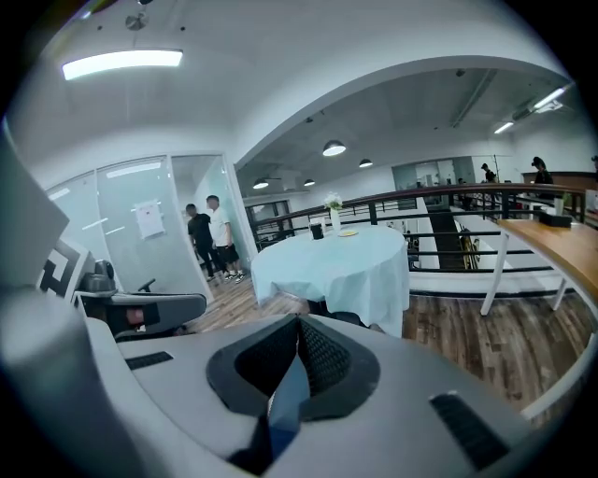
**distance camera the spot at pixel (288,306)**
The depth is 154 centimeters.

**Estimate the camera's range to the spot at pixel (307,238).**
Looks like 117 centimeters.

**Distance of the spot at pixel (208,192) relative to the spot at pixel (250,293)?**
Around 201 centimeters, point to point.

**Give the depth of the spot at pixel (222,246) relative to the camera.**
It's roughly 260 centimeters from the lens.

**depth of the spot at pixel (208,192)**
It's about 231 centimeters away.

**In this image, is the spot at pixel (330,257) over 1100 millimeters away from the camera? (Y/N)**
N

